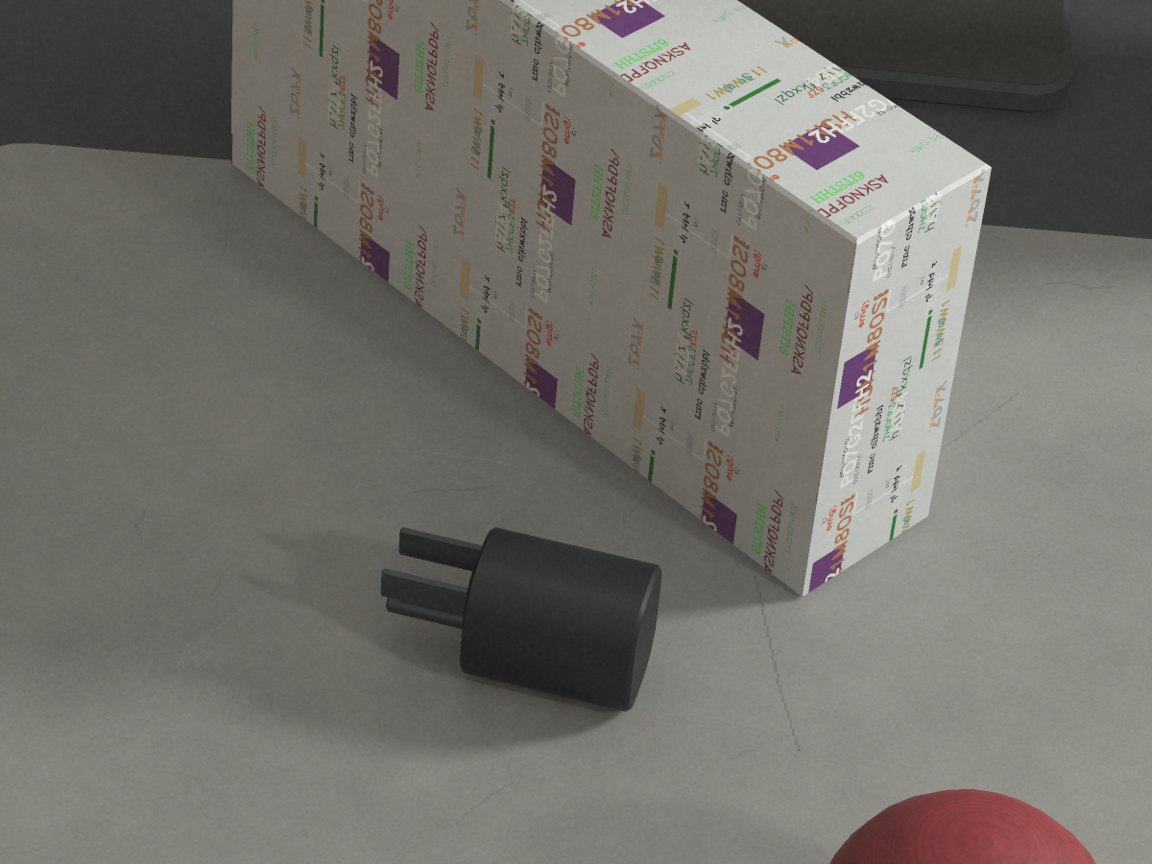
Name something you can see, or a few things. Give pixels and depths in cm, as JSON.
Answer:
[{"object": "charger", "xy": [538, 612], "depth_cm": 75.1}]

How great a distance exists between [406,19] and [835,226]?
125mm

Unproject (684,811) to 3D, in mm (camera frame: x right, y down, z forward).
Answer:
(21, 75, 749)

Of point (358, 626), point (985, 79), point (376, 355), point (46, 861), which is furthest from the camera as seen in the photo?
point (985, 79)

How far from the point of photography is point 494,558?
756mm

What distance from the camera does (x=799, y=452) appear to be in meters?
0.77

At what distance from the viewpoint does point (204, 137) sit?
89.9 centimetres

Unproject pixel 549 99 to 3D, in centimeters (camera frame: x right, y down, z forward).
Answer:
(-0.5, -6.9, 78.6)

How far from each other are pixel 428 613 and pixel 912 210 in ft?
0.42

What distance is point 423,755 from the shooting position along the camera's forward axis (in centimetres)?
75.5

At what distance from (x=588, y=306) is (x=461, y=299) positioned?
45 mm

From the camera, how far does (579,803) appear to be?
749 millimetres

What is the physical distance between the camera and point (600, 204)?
788mm

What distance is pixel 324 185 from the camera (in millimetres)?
864

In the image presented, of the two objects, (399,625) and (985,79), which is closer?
(399,625)

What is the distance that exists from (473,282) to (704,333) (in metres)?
0.07

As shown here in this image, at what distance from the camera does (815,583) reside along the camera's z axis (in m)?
0.80

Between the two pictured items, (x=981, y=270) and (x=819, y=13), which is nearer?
(x=981, y=270)
